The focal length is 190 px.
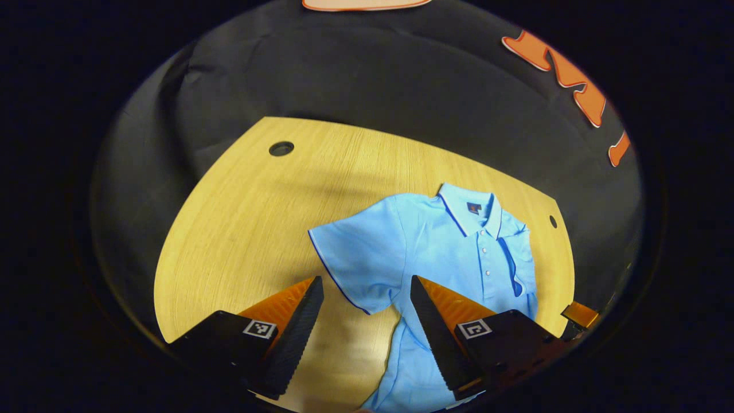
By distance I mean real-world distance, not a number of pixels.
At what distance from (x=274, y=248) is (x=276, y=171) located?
176mm

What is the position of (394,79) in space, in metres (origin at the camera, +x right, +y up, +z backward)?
(0.056, 0.297, -0.274)

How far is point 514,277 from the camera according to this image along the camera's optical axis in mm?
252

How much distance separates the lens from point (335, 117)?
396 millimetres

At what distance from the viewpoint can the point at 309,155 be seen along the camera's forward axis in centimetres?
36.1

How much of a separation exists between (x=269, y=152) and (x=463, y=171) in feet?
1.548

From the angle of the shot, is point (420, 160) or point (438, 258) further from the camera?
point (420, 160)

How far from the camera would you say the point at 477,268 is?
26.5 cm

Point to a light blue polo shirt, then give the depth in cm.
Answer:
[453, 252], 27.5 cm

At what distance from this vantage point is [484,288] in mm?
244

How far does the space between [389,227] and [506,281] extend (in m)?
0.274

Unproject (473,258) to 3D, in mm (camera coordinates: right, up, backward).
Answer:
(192, -98, -275)

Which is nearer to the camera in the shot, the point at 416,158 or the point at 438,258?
the point at 438,258

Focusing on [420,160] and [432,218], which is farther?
[420,160]

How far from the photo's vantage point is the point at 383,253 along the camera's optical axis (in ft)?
0.865

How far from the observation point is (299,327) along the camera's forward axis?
81 mm

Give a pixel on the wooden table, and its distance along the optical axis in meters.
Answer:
(258, 218), 0.264 meters

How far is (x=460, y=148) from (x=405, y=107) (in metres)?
0.199

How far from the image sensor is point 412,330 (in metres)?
0.194
